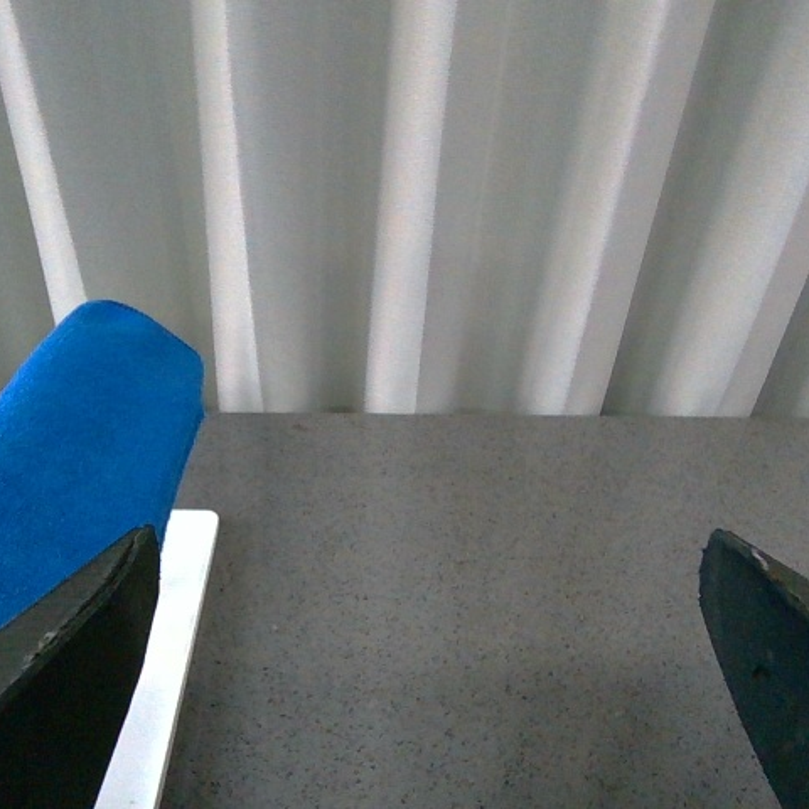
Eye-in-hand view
Looking at the gripper, is the blue fluffy towel @ (75, 459) off to its left or its right?
left
How far ahead along the tool axis is the blue fluffy towel @ (75, 459) from the TCP, in cm?
19.3 centimeters
